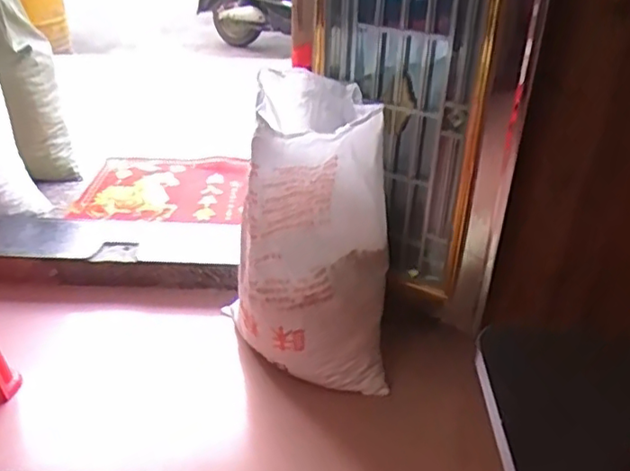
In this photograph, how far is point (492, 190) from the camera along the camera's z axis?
1265mm

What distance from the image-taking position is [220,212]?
83.46 inches

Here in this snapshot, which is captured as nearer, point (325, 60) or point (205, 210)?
point (325, 60)

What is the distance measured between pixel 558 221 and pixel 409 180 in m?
0.330

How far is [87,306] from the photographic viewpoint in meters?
1.685

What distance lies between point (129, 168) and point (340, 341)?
1168 mm

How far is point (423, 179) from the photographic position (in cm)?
133.2

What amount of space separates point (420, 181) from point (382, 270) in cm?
21.0

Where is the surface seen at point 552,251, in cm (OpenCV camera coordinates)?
(52.7, 3.5, 137.4)

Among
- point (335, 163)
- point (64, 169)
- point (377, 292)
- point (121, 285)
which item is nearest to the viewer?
point (335, 163)

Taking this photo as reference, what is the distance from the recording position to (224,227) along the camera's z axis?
5.606 feet

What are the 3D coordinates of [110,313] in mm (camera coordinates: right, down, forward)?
(-562, 214, 1698)

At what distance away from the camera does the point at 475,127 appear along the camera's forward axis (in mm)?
1212

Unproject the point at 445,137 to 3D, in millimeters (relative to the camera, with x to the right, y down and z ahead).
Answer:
(266, -201, 1262)

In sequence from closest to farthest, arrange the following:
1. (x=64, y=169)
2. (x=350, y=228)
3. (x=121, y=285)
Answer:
(x=350, y=228) → (x=121, y=285) → (x=64, y=169)

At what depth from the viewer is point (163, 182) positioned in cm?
219.7

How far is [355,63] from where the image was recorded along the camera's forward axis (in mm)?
1296

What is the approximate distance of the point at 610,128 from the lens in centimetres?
120.8

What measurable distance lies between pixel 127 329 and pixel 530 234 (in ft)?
3.566

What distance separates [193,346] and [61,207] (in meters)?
0.642

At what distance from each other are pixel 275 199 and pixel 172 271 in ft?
2.012

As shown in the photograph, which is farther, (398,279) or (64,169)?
(64,169)

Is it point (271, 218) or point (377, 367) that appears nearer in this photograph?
point (271, 218)
